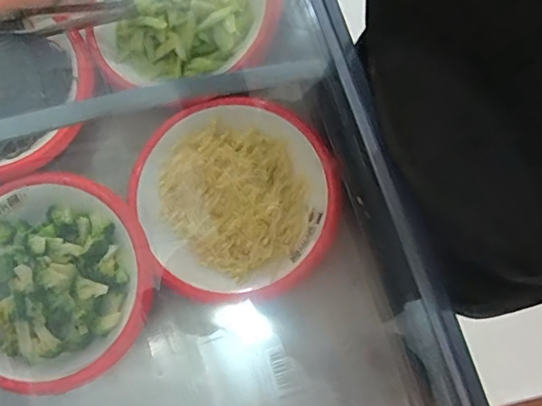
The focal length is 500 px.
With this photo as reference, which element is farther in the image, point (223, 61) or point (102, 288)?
point (223, 61)

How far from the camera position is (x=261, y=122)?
739 mm

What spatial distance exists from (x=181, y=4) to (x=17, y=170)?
0.338 meters

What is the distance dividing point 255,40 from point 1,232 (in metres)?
0.453

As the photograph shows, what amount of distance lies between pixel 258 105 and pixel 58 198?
0.313m

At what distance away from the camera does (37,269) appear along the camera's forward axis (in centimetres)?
62.0

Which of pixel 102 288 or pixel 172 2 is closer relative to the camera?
pixel 102 288

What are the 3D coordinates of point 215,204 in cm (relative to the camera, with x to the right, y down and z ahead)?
(-7.9, 0.3, 70.2)

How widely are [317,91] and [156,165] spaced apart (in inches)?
9.98

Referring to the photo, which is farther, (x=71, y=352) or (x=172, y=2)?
(x=172, y=2)

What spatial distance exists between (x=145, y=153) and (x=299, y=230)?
246 millimetres

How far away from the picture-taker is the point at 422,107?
14.47 inches

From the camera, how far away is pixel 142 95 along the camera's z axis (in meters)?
0.515

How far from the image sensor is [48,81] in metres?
0.725

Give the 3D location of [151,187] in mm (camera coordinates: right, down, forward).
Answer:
(-176, -23, 726)

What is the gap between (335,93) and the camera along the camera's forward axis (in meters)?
0.734

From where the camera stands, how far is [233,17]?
28.94 inches

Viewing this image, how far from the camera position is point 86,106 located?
499mm

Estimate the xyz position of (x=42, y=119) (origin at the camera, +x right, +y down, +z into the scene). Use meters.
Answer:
(-0.232, -0.084, 0.495)

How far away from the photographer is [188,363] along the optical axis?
29.05 inches

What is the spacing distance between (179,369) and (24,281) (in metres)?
0.259
